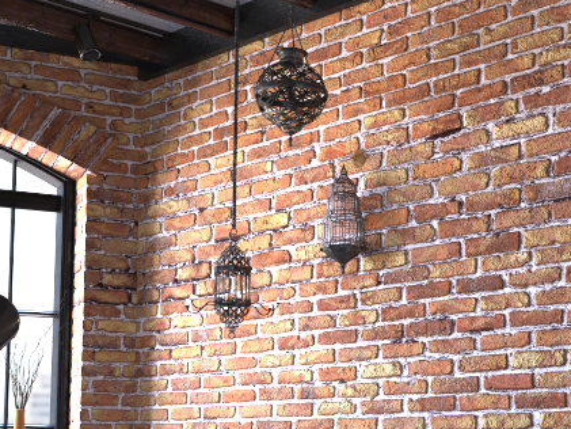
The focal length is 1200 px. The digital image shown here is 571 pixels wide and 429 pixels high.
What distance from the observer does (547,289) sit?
382cm

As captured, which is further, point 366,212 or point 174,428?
point 174,428

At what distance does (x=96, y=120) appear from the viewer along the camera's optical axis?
5.70 meters

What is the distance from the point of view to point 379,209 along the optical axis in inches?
176

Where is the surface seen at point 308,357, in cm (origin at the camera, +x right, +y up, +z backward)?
(9, -55, -466)

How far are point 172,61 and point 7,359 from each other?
154 centimetres

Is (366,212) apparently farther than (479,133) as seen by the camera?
Yes

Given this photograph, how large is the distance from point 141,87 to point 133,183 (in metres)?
0.46

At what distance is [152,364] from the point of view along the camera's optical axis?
5.46m

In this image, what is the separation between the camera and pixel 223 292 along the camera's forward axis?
4.58m

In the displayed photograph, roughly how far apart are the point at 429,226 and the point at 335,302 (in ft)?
1.77

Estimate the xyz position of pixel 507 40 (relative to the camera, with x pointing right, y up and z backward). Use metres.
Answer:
(0.76, 0.59, -4.11)

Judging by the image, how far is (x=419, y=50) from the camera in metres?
4.43

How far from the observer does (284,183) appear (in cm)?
492

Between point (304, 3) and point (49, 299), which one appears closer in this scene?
point (304, 3)

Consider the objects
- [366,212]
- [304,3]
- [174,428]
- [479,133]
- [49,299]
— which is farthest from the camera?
[49,299]

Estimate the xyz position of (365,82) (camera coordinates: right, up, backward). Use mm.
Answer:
(307, 500, -4635)

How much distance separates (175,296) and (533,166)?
6.61ft

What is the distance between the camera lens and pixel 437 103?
4319mm

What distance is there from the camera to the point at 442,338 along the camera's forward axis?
13.6 feet

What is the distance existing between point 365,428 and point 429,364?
39 cm

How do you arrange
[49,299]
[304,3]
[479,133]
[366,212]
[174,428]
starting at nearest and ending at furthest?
[479,133], [366,212], [304,3], [174,428], [49,299]

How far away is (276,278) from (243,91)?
85cm
